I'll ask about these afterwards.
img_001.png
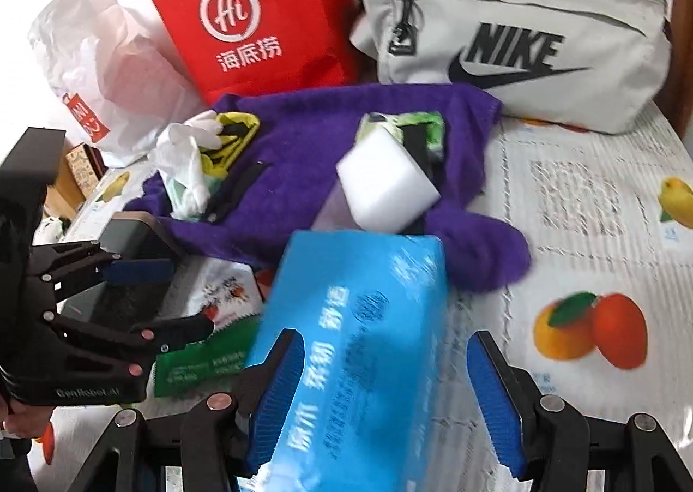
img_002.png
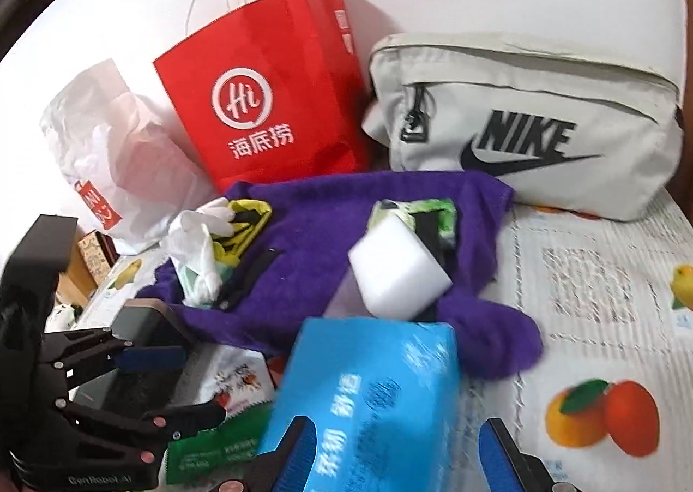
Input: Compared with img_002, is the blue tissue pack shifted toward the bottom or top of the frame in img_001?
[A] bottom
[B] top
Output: [B]
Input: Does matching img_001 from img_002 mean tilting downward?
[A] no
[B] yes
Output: [B]
